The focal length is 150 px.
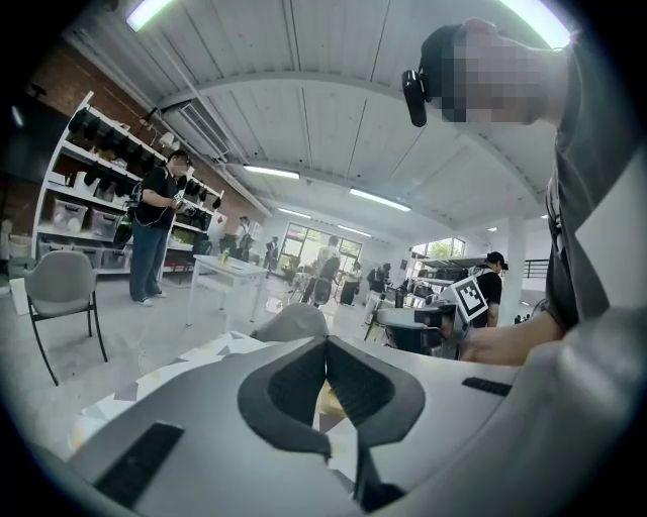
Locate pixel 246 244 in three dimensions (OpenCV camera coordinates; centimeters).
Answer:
(-211.6, -39.3, 390.1)

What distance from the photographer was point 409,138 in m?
1.48

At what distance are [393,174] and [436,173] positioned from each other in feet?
2.30

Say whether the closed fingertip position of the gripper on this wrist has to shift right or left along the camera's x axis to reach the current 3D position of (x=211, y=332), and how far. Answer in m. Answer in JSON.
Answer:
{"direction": "left", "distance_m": 1.304}

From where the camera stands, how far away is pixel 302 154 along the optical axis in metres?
2.52

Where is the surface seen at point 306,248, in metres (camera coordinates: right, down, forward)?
(-0.484, -0.296, 4.339)

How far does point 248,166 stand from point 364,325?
419.7 centimetres

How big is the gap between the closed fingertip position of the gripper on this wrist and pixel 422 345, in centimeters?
23.9

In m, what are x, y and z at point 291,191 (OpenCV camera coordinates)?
(-0.943, -2.006, 4.230)

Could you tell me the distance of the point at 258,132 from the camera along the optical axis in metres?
2.08

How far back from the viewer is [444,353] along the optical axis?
19.0cm

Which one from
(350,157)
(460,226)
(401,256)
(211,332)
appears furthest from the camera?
(401,256)

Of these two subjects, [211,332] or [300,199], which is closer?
[211,332]

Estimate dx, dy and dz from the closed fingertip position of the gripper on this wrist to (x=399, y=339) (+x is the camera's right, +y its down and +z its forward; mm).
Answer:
(130, 93, 131)

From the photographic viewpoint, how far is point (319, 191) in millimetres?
3774

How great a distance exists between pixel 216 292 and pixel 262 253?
81.32 inches

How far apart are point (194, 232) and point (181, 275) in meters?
0.94

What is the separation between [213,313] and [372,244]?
4.07 meters

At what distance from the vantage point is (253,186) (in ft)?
14.74

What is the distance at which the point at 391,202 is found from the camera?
2.55 metres

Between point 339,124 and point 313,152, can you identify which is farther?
point 313,152

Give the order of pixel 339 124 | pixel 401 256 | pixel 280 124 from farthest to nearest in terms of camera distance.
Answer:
pixel 401 256 → pixel 280 124 → pixel 339 124

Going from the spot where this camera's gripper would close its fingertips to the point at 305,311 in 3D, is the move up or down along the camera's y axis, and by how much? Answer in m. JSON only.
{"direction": "down", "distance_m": 0.294}

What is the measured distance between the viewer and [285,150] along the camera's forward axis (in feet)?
8.20

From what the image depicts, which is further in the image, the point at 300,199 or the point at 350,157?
the point at 300,199

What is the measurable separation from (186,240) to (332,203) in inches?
148.09

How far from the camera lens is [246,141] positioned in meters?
2.38
